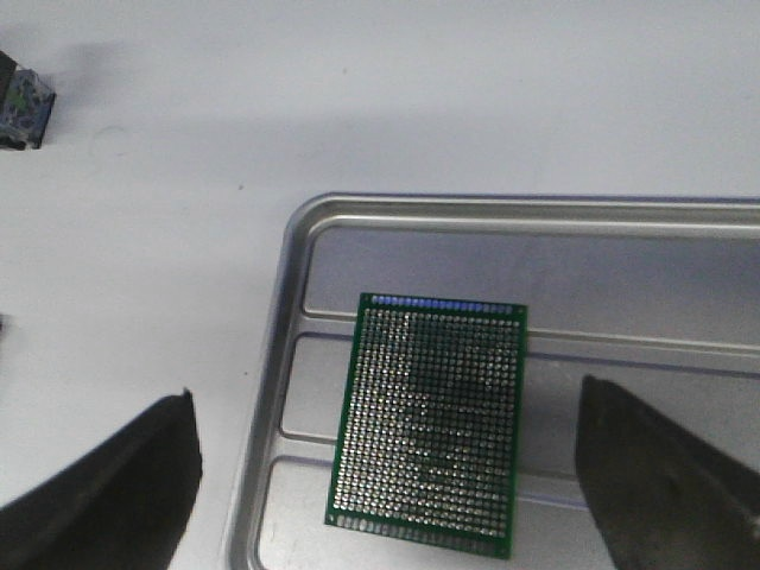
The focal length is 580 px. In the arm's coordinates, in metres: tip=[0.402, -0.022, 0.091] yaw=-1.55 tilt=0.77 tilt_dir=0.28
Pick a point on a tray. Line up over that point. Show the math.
Tray: at (286, 356)
Going straight down, the gripper lands at: (446, 455)
Error right in the image ≈ -0.055 m
Error up in the image ≈ 0.037 m
Image right, in the arm's axes = (cos(yaw), sin(yaw)) = (cos(-1.55), sin(-1.55)) = (0.021, -1.000)
Image up, in the arm's axes = (-sin(yaw), cos(yaw)) = (1.000, 0.021)
Move = error right × image right + error up × image up = -0.055 × (0.021, -1.000) + 0.037 × (1.000, 0.021) = (0.036, 0.056) m
New position = tip + move = (0.402, -0.022) + (0.036, 0.056) = (0.438, 0.034) m
Distance to move = √(0.036² + 0.056²) = 0.067 m
Lined up before the move (within 0.02 m)? 0.067 ≥ 0.02, so no
